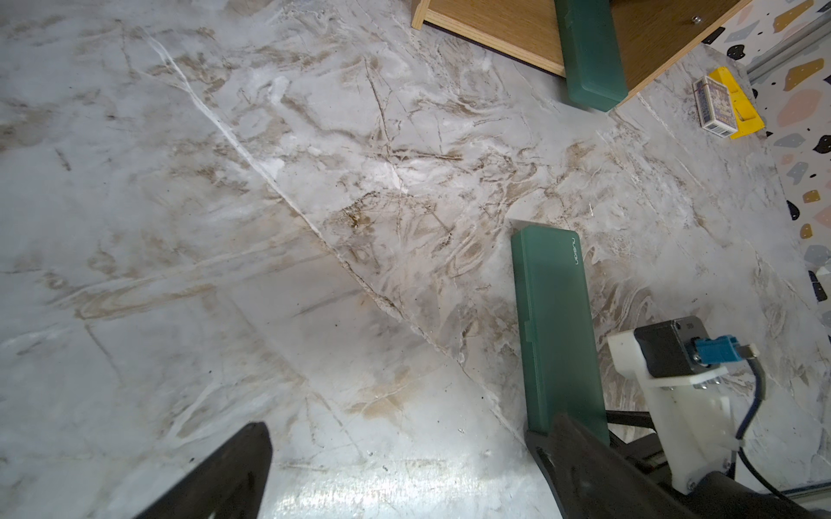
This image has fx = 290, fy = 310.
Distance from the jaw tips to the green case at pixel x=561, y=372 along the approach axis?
5.1 inches ahead.

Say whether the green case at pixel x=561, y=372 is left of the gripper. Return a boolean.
false

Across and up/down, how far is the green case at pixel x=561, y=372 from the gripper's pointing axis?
Move the gripper 5.2 inches to the right and 4.1 inches down.

